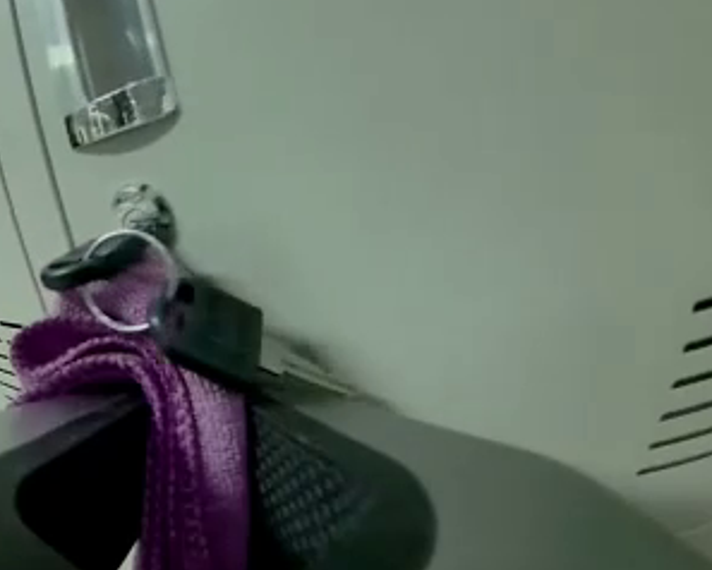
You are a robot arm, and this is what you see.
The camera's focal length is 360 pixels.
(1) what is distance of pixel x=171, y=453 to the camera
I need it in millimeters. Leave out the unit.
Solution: 84
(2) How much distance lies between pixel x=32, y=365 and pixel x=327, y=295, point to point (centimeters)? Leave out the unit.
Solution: 9
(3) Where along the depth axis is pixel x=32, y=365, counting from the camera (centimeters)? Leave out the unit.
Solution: 8
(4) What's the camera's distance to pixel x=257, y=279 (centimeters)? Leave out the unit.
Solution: 9
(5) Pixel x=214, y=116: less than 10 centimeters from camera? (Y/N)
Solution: Y
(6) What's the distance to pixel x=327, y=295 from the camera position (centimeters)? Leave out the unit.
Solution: 9
